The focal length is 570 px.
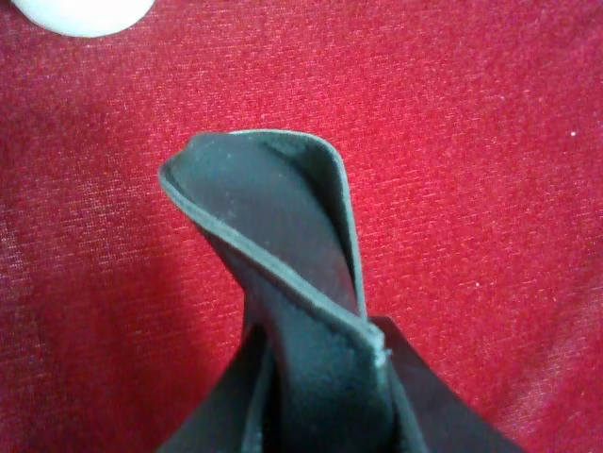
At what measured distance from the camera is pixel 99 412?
17.8cm

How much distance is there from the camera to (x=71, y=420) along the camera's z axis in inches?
6.91

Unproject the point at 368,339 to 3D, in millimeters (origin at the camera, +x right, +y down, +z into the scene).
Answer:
(9, 16, 85)

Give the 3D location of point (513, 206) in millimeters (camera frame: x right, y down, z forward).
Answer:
(81, -8, 224)

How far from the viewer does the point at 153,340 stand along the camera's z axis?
183 mm

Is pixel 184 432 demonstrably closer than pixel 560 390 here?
Yes

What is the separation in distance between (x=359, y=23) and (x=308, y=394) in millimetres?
157

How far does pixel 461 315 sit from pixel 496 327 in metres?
0.016

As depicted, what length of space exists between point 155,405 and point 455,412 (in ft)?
0.144

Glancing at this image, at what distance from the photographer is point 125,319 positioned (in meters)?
0.180

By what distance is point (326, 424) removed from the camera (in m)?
0.083

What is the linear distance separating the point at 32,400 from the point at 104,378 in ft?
0.068

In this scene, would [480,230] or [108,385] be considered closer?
[108,385]

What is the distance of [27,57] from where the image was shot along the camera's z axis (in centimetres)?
17.2

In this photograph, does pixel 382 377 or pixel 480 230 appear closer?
pixel 382 377

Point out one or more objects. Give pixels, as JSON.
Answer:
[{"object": "case", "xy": [283, 245]}]

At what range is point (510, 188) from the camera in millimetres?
224

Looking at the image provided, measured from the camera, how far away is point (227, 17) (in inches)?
7.51
